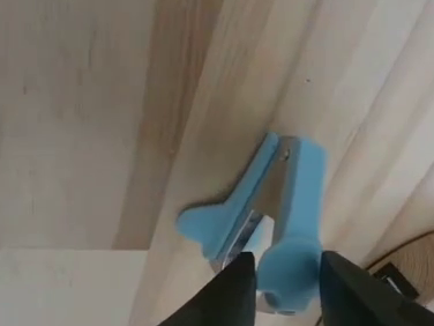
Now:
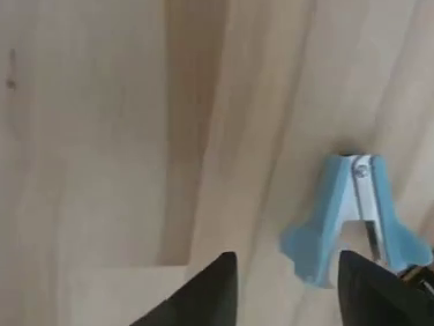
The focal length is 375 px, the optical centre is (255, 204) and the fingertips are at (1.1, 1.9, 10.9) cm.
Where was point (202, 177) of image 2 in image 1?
[179, 153]
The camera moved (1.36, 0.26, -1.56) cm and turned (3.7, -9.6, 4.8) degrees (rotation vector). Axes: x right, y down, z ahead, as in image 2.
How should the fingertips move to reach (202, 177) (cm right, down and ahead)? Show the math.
Same point in image 1: (179, 153)
Lens distortion: small
Without the rotation = (179, 153) rotated by (-3.7, 9.6, -4.8) degrees = (240, 182)
Shift in x = 240 - 202 = 38 px
Pixels from centre = 240 - 255 = -15 px
Depth = (focal length * move right - pixels from centre * move ahead) / shift = (375 * 1.36 - (-15) * (-1.56)) / 38 = (510 - 23.4) / 38 = 486.6 / 38 = 12.8 cm
Right of the camera = (x - centre x) * depth / focal length = (202 - 255) * 12.8 / 375 = -1.8 cm
Down from the camera = (y - centre y) * depth / focal length = (177 - 204) * 12.8 / 375 = -0.9 cm
Offset = (right, down, depth) - fingertips = (-1.8, -0.9, 12.8) - (1.1, 1.9, 10.9) = (-2.9, -2.8, 1.9) cm
Between the fingers? no
